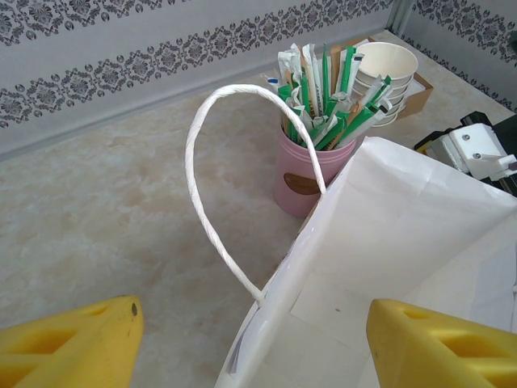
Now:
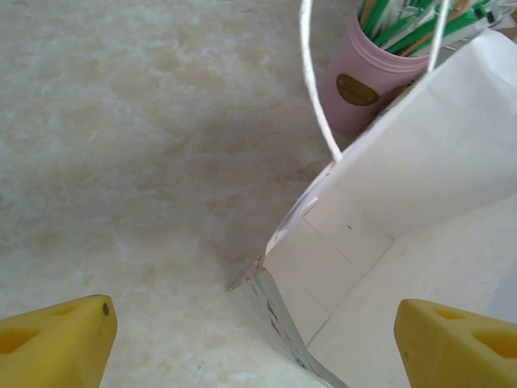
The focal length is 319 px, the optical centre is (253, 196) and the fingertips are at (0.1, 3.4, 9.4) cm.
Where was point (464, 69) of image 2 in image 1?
[366, 165]
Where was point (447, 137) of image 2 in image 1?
[383, 217]
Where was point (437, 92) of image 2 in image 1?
[355, 184]
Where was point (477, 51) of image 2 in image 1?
[368, 152]
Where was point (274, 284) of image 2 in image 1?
out of view
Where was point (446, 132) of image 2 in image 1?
[379, 213]
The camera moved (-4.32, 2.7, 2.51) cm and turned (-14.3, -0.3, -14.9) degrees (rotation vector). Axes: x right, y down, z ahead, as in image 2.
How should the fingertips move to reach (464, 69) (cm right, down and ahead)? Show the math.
In image 1: (366, 165)
Lens distortion: small
Corrected for the turn = (366, 165) rotated by (14.3, 0.3, 14.9) degrees = (388, 114)
Disparity in x = 388 - 464 = -76 px
Pixels from centre = 388 - 253 = 135 px
Depth = (focal length * move right - pixels from centre * move ahead) / disparity = (319 * (-4.32) - 135 * 2.51) / (-76) = (-1378.08 - 338.85) / (-76) = -1716.93 / (-76) = 22.6 cm
Right of the camera: about 15.2 cm
Down from the camera: about -9.2 cm
Offset = (right, down, depth) - fingertips = (15.2, -9.2, 22.6) - (0.1, 3.4, 9.4) = (15.1, -12.6, 13.2) cm
Between the fingers? no
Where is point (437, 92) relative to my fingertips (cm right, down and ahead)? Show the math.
In image 1: (355, 184)
Lens distortion: small
Corrected for the turn = (355, 184) rotated by (14.3, 0.3, 14.9) degrees = (370, 131)
Disparity in x = 370 - 437 = -67 px
Pixels from centre = 370 - 253 = 117 px
Depth = (focal length * move right - pixels from centre * move ahead) / disparity = (319 * (-4.32) - 117 * 2.51) / (-67) = (-1378.08 - 293.67) / (-67) = -1671.75 / (-67) = 25.0 cm
Right of the camera: about 14.7 cm
Down from the camera: about -8.2 cm
Offset = (right, down, depth) - fingertips = (14.7, -8.2, 25.0) - (0.1, 3.4, 9.4) = (14.6, -11.6, 15.6) cm
Between the fingers? no
